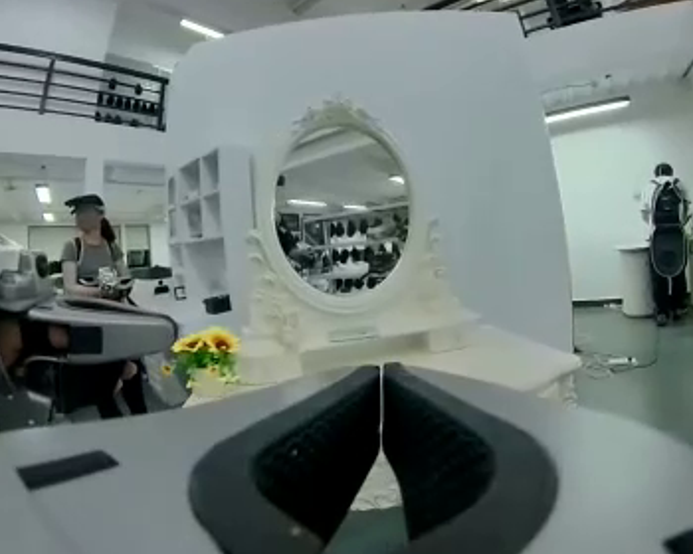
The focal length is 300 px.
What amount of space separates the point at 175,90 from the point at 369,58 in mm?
2647

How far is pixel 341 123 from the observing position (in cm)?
90.9

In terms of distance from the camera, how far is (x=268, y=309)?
0.920 m

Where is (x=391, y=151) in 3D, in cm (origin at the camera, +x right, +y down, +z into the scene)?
(14.6, -42.1, 94.0)

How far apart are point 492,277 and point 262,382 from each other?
2.757ft

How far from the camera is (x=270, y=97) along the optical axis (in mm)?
1803

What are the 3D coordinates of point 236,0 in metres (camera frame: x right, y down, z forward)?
(-2.041, -4.540, 3.693)

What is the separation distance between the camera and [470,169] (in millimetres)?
1022

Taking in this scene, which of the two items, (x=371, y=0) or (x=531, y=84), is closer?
(x=531, y=84)

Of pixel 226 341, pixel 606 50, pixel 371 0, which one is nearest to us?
pixel 226 341

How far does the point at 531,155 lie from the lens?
0.946m

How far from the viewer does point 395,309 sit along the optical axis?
3.204 ft

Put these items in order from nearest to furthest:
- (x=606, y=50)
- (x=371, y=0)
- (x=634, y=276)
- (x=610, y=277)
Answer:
(x=606, y=50), (x=634, y=276), (x=610, y=277), (x=371, y=0)

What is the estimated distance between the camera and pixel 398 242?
1.014 meters

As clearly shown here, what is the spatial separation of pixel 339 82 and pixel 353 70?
0.104 meters

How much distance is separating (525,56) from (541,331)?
1.117 meters

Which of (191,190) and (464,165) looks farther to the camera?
(191,190)

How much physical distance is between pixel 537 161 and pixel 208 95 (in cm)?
266.8

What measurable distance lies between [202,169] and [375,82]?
4.757 ft

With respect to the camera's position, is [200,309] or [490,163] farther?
[200,309]

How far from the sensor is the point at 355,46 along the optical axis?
1.338 m

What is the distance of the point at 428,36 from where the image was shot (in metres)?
1.065

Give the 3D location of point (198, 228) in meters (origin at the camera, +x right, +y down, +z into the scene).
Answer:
(-1.167, -0.350, 2.257)
